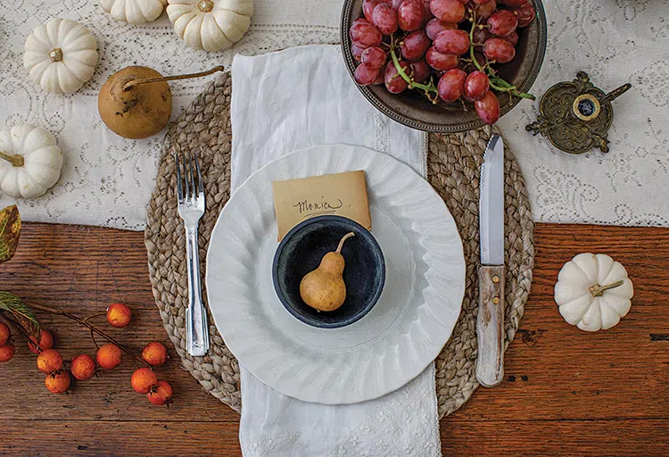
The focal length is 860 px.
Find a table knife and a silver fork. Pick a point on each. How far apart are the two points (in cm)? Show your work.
Table knife: at (491, 267), depth ≈ 82.9 cm
Silver fork: at (192, 224), depth ≈ 84.1 cm
Difference in the image plane ≈ 29.4 cm
Depth difference = 84.1 - 82.9 = 1.2 cm
Distance = √(difference in the image plane² + depth difference²) = √(29.4² + 1.2²) = 29.4 cm
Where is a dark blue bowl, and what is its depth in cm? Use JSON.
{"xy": [309, 258], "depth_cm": 81.1}
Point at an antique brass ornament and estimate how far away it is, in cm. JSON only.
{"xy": [576, 115], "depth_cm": 86.0}
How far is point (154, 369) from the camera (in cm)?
85.9
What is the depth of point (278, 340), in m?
0.82
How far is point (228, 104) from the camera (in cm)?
86.0
